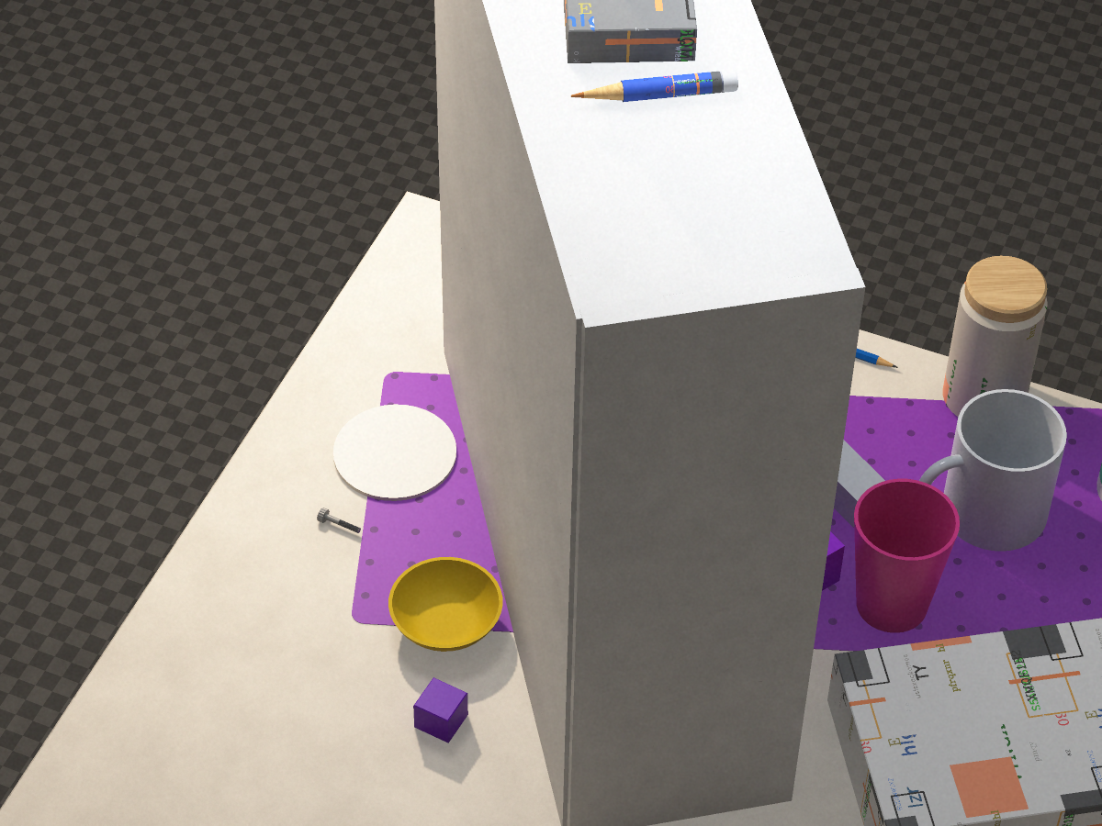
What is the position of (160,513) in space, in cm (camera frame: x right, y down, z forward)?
(-43.9, 11.3, 301.2)

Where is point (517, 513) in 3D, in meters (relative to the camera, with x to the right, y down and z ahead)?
(-0.025, 0.075, 1.990)

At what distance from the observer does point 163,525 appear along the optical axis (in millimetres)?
3001

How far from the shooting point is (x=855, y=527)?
206.4cm

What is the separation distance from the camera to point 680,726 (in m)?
1.917

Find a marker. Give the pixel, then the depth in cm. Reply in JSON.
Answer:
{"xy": [666, 86], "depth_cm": 170.4}

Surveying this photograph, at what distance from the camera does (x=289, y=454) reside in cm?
224.4

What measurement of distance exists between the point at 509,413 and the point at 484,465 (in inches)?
8.08

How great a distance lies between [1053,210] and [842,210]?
265 millimetres

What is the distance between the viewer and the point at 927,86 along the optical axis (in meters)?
3.502

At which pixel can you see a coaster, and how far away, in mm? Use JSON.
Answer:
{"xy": [395, 452], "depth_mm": 2241}

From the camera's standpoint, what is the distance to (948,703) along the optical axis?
6.590 feet

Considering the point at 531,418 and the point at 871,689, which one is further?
the point at 871,689

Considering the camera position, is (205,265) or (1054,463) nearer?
(1054,463)

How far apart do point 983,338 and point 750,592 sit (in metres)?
0.473

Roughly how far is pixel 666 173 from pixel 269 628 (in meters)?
0.630

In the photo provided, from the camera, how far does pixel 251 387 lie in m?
3.139

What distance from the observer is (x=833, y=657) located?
83.16 inches

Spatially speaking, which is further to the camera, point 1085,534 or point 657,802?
point 1085,534
